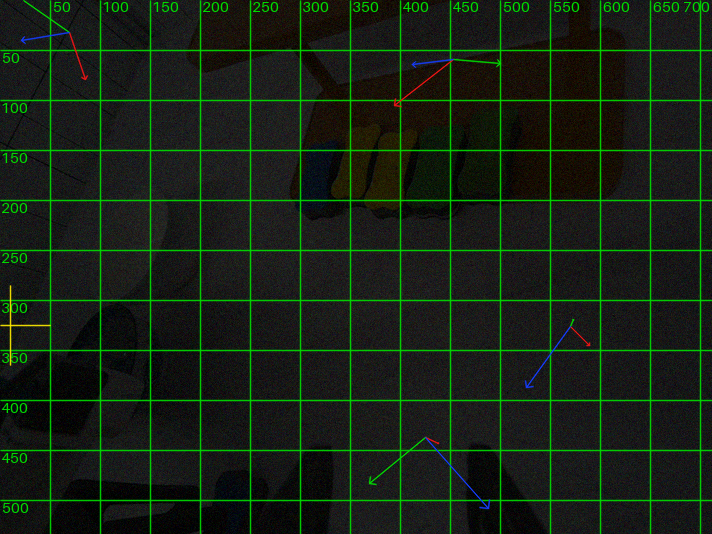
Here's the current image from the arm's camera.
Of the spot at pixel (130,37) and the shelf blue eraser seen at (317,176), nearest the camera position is the shelf blue eraser seen at (317,176).
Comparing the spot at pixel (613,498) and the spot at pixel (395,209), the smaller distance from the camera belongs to the spot at pixel (613,498).
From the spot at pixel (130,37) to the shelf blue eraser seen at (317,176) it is 69 centimetres.
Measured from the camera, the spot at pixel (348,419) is 28 centimetres away.
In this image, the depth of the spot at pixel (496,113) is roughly 26 centimetres.
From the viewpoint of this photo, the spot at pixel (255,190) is 43 centimetres away.
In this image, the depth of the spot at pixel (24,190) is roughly 66 centimetres.
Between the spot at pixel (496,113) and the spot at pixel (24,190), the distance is 75 centimetres.
